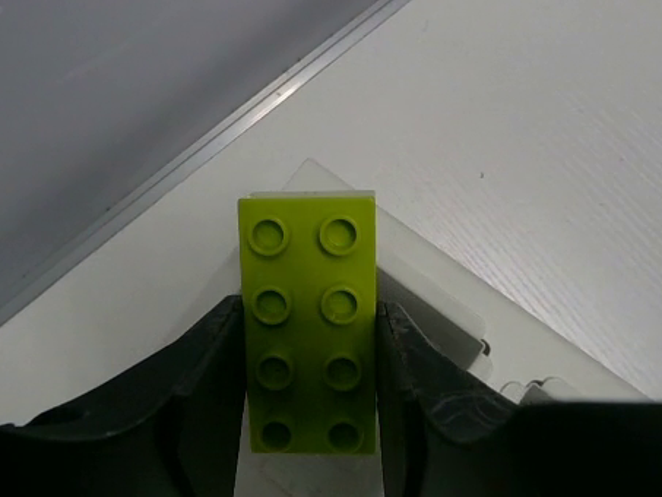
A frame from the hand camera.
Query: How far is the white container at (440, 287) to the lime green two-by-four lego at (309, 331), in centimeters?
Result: 6.4 centimeters.
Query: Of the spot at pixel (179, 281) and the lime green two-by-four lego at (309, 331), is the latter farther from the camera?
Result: No.
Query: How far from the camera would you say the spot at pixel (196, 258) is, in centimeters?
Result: 32.7 centimeters.
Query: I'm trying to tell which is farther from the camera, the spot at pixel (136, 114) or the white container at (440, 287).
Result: The spot at pixel (136, 114).
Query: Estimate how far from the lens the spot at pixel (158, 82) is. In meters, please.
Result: 0.310 meters.
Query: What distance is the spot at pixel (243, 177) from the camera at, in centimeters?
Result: 33.3 centimeters.
